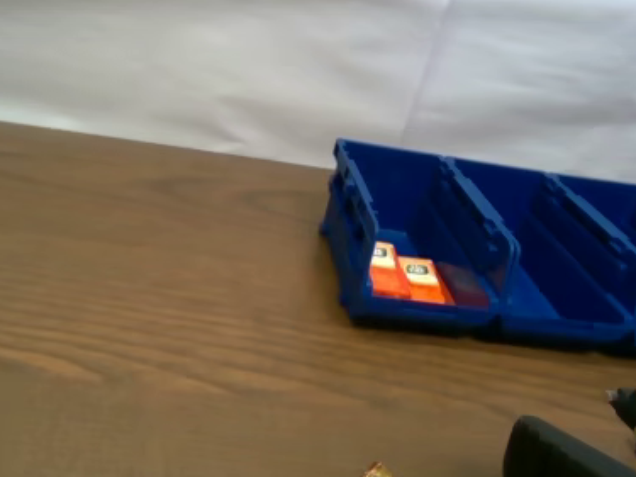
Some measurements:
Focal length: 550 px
- the spot at x=499, y=345 distance to camera: 0.429m
- the white backdrop at pixel x=122, y=24 depth estimate: 0.516m
- the spot at x=58, y=77 camera depth: 0.534m
- the spot at x=239, y=462 observed depth: 0.281m
